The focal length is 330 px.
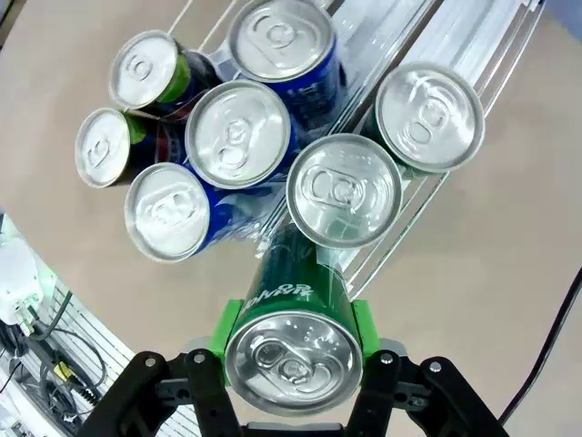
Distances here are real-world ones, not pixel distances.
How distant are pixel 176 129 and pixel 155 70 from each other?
0.199ft

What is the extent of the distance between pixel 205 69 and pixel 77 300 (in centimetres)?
55.0

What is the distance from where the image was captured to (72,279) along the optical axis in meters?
0.365

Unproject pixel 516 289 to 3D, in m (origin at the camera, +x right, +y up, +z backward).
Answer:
(0.223, -0.061, -0.265)

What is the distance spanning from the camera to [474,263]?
27.0 centimetres

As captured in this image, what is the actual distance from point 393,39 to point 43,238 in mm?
489

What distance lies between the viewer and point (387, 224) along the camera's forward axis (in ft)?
0.476

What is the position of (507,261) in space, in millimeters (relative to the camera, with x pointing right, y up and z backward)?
(208, -33, -263)

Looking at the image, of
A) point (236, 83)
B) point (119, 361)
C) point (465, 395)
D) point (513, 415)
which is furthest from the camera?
point (119, 361)

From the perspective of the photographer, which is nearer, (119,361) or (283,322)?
(283,322)

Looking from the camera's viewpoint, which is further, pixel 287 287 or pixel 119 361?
pixel 119 361

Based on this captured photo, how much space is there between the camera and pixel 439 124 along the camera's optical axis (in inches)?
5.24

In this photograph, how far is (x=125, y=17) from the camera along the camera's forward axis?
0.299m

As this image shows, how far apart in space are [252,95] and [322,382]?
126 mm

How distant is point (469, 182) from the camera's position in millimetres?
261

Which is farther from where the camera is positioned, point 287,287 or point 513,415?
point 513,415

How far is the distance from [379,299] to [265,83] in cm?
22.2

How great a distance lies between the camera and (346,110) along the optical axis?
0.266 meters

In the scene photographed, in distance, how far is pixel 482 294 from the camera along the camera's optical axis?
0.273 metres

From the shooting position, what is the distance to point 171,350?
34.9 cm

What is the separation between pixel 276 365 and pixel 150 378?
1.70 inches

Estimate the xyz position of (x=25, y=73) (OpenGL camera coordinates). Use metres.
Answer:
(-0.407, 0.236, -0.342)

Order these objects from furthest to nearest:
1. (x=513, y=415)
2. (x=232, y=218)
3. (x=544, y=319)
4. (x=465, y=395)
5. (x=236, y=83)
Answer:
(x=513, y=415)
(x=544, y=319)
(x=232, y=218)
(x=236, y=83)
(x=465, y=395)
